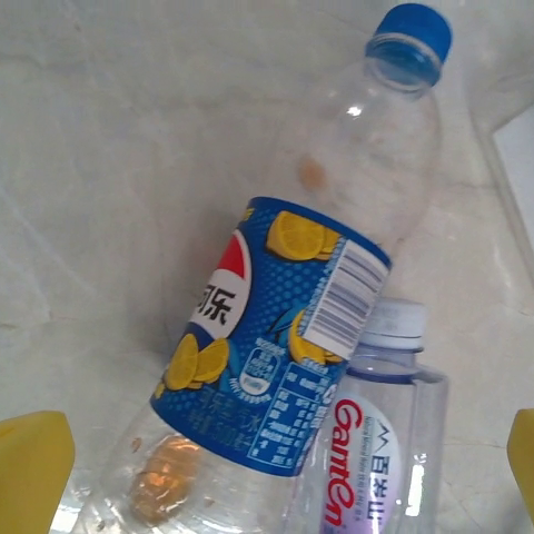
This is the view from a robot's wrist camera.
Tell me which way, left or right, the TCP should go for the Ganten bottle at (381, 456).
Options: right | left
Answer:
right
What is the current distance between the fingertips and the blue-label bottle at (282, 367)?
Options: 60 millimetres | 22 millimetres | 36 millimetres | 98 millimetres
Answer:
36 millimetres
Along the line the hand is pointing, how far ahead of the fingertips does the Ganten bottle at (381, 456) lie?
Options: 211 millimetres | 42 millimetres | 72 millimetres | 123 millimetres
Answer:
42 millimetres
